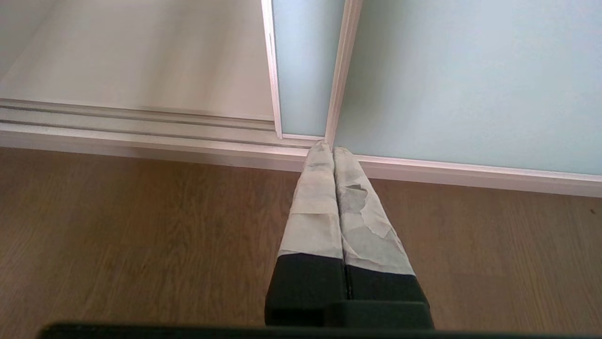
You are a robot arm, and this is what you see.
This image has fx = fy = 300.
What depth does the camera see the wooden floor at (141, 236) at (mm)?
717 mm
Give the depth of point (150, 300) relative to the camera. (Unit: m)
0.658 m
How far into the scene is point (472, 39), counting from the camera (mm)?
409 mm
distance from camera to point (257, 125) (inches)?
30.6 in
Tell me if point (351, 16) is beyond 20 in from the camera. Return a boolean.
false
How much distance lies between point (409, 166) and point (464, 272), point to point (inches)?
11.1 in
